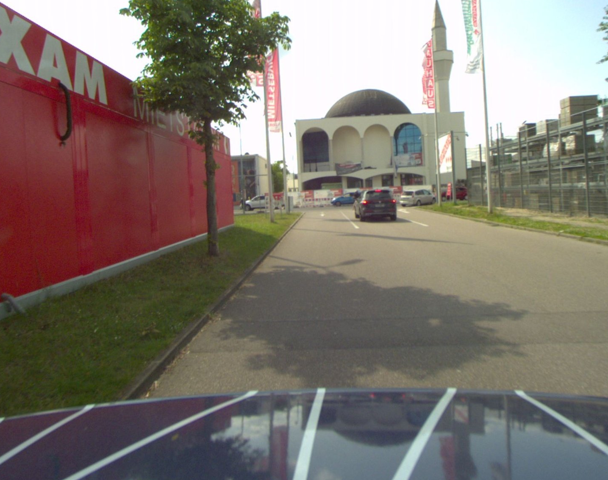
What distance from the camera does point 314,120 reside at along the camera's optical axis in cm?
5143

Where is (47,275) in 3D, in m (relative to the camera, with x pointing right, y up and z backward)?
(-3.35, -0.44, -5.33)

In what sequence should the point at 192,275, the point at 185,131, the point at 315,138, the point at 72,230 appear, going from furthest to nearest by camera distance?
the point at 315,138
the point at 185,131
the point at 192,275
the point at 72,230

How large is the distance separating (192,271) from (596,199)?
582 inches

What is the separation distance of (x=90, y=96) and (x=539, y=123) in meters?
19.3

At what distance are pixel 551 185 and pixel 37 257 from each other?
18630 mm

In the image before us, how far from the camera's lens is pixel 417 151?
170ft

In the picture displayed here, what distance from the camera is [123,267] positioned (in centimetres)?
720

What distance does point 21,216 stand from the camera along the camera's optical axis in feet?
15.9

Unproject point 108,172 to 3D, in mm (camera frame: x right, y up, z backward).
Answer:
(-3306, 1179, -6645)

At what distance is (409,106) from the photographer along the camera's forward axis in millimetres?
55374

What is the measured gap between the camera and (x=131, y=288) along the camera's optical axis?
645cm

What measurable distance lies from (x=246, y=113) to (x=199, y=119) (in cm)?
103

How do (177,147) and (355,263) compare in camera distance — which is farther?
(177,147)

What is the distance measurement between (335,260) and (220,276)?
110 inches

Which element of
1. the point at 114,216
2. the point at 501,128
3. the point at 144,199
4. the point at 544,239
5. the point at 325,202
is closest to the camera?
the point at 114,216

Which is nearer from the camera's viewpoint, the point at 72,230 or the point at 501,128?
the point at 72,230

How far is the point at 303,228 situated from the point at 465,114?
4253 centimetres

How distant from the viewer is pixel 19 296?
487cm

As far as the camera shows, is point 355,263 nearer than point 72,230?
No

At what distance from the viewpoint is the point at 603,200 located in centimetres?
1378

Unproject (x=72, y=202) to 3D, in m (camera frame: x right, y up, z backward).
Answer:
(-3.36, 0.57, -5.79)

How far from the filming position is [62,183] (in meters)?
5.59
